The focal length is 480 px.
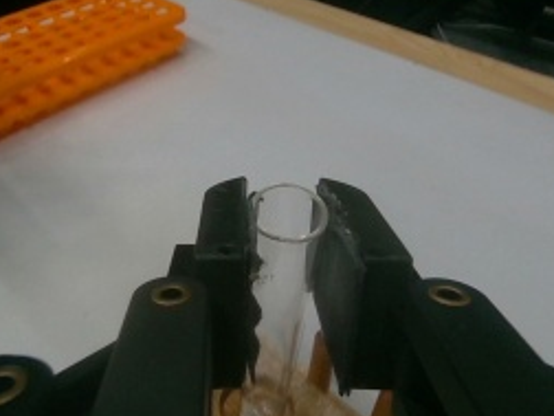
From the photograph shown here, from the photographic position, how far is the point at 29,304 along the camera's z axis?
0.268 metres

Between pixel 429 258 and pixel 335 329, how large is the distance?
23.0 cm

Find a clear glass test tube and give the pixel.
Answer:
(280, 296)

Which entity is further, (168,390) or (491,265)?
(491,265)

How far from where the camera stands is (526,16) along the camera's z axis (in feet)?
5.251

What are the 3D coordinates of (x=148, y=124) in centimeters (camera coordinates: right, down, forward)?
(-11.0, -7.1, 39.6)

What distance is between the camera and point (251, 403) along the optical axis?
0.111 meters

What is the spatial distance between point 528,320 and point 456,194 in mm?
99

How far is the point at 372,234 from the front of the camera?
0.275 feet

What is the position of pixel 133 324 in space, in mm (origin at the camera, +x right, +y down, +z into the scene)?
(-20, 16, 64)

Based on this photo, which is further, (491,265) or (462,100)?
(462,100)

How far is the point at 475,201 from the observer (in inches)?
13.29

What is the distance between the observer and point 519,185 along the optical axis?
34.9cm

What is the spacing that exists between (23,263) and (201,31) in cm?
33.4

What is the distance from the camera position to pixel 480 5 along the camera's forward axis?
207.6cm

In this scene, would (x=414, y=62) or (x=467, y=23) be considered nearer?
(x=414, y=62)

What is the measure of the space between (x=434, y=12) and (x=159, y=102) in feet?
5.744

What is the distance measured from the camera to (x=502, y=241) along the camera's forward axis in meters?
0.313
